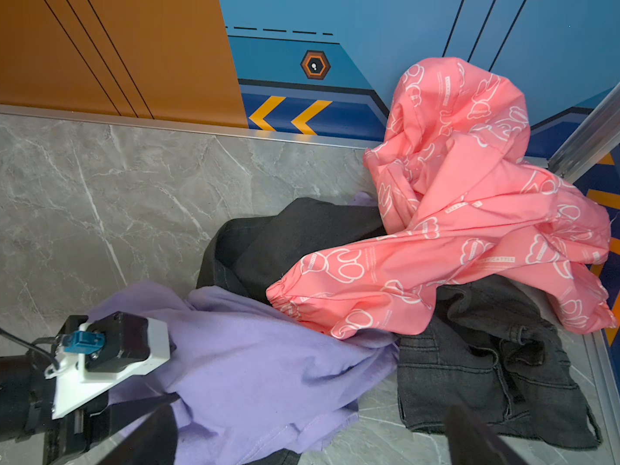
is the gripper right of the pink white-printed jacket seen at (467, 203)
Yes or no? -> no
What's the along-axis gap between the gripper tips and the pink white-printed jacket seen at (467, 203)? Reply in plain English. -> Projected onto the approach axis, the distance from the fingertips to the pink white-printed jacket seen at (467, 203) comes to 20.4 cm.
